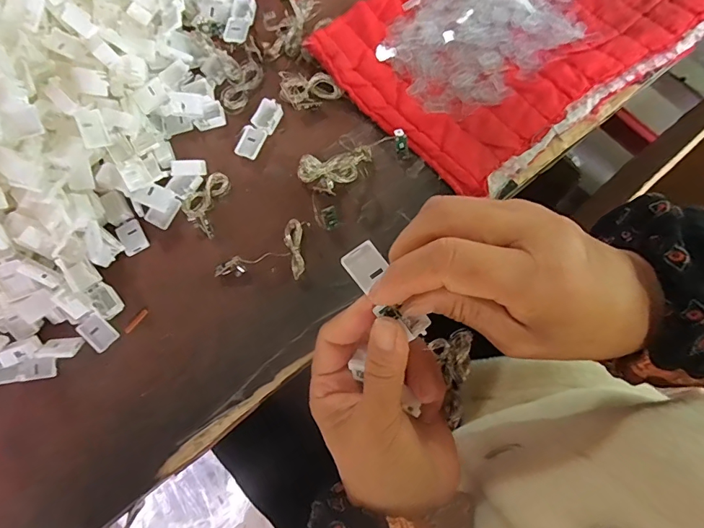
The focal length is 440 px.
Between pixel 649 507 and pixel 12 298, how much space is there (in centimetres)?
40.4

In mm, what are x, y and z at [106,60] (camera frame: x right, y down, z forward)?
(-184, -153, 332)

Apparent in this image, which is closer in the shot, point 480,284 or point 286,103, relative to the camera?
point 480,284

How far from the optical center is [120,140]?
358 millimetres

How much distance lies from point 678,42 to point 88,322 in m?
0.547

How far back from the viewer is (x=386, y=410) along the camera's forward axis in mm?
219

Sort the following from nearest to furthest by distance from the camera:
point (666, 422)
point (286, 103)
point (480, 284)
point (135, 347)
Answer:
point (480, 284) < point (666, 422) < point (135, 347) < point (286, 103)

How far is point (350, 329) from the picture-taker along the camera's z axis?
0.785 ft

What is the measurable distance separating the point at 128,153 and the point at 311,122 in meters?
0.153

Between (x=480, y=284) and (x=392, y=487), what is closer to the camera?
(x=480, y=284)

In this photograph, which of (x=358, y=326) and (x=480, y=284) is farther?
(x=358, y=326)

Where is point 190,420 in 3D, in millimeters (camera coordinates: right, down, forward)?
(-122, 118, 333)

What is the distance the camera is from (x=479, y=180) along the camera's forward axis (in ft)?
1.187

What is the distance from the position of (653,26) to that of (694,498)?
1.304 ft

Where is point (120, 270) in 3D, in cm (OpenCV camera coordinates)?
(-18.9, 0.5, 36.1)

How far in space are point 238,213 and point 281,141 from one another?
0.074m

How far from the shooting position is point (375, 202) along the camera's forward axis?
36.9cm

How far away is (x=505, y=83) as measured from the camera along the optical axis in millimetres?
382

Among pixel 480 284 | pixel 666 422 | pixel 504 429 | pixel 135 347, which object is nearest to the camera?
pixel 480 284

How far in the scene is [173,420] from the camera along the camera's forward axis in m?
0.334

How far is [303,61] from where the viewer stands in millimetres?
402

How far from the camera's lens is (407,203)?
1.202ft

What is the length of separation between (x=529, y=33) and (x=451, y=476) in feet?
1.197
